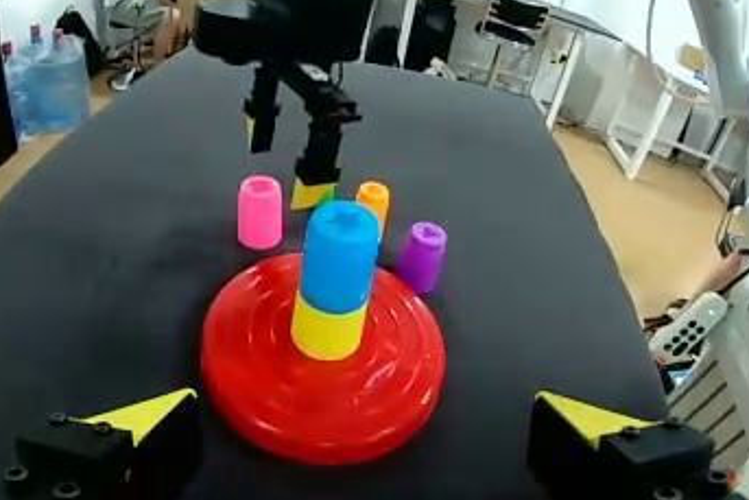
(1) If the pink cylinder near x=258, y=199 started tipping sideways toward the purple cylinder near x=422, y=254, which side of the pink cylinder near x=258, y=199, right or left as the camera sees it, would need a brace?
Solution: right
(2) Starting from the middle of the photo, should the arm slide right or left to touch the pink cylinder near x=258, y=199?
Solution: left
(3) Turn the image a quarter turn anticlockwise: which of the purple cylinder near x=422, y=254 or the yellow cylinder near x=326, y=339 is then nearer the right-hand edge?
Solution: the yellow cylinder
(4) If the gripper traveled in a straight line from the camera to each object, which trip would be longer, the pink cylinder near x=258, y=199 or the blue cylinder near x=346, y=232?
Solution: the pink cylinder
